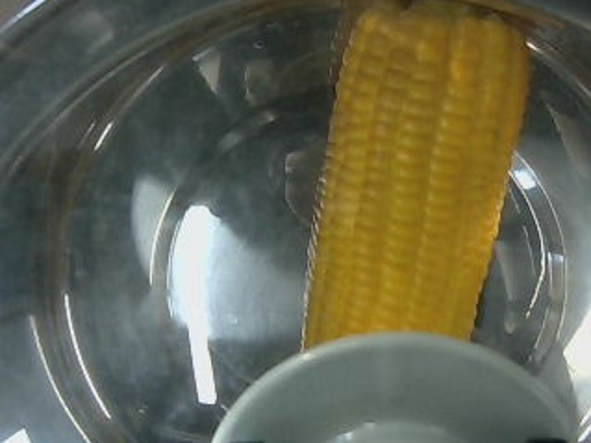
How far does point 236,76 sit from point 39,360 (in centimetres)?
10.0

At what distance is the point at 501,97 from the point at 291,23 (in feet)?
0.210

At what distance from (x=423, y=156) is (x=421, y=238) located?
0.022 metres

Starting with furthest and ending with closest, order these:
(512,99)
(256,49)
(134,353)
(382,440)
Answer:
(134,353), (256,49), (512,99), (382,440)

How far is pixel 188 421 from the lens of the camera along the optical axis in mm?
287

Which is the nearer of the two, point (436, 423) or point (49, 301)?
point (436, 423)

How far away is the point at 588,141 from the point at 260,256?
11.3cm

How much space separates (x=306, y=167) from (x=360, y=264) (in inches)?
2.46

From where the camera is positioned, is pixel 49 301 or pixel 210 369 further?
pixel 210 369

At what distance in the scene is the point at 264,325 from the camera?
0.296m

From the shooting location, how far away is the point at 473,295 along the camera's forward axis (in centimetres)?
23.3

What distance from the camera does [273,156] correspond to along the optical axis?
281 millimetres

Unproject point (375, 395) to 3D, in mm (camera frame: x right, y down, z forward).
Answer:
(15, 31, 157)

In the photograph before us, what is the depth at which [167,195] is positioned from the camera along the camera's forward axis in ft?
0.910

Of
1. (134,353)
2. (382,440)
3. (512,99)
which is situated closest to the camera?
(382,440)

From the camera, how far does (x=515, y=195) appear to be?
0.281 m

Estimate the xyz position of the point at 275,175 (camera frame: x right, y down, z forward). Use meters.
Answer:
(-0.007, -0.015, 0.283)

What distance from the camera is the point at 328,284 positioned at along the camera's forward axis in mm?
235

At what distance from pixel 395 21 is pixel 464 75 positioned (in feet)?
0.071

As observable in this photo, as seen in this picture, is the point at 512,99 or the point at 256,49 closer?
the point at 512,99

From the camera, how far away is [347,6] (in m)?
0.209

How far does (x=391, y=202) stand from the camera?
21.9cm

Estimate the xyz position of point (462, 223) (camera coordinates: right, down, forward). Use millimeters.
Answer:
(43, 0, 220)
